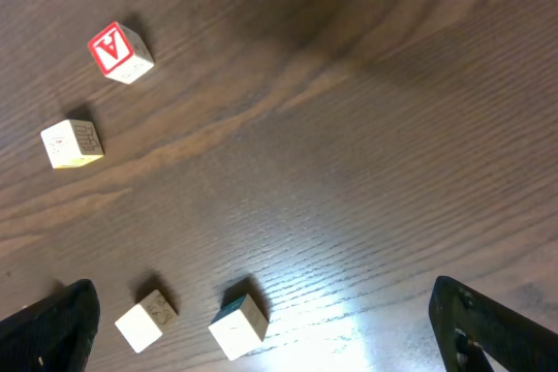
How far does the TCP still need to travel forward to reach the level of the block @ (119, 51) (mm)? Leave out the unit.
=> 187
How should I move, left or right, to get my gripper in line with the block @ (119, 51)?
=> left
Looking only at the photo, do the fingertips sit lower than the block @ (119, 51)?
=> yes
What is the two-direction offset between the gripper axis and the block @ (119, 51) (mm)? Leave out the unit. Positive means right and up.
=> [-101, 59]
